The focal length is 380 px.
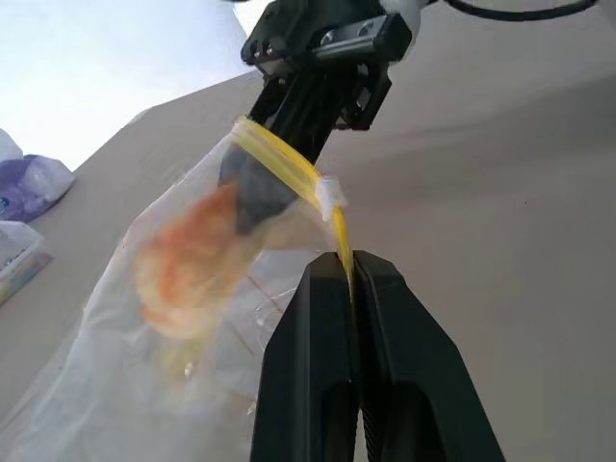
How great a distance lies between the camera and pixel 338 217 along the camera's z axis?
9.9 cm

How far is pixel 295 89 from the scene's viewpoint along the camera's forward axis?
189 millimetres

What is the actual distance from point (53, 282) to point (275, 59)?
42.7 centimetres

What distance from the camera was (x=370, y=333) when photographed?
70 mm

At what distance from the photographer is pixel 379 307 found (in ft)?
0.23

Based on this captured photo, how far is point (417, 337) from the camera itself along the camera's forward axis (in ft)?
0.22

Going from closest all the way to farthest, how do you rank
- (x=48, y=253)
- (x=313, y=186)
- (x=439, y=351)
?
(x=439, y=351) → (x=313, y=186) → (x=48, y=253)

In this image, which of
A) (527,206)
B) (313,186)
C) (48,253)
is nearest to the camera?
(313,186)

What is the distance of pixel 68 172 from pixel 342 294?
0.85m

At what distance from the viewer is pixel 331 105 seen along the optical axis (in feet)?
0.64

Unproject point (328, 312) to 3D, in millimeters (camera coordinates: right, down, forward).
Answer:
(3, 14, 70)

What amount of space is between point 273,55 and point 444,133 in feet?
0.59

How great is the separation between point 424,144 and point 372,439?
10.89 inches

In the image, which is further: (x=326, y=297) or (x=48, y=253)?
(x=48, y=253)

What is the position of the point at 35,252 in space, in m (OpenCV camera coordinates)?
(-0.356, 0.024, 0.499)

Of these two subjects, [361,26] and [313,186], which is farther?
[361,26]

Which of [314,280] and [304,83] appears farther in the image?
[304,83]

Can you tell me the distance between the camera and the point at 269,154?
0.12 meters

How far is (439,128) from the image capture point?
12.63 inches

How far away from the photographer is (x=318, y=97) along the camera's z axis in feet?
0.63

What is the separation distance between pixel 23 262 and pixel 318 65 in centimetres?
49.2

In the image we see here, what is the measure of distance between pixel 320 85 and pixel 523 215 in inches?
5.34

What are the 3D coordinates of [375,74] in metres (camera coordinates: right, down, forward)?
(0.034, -0.083, 0.200)
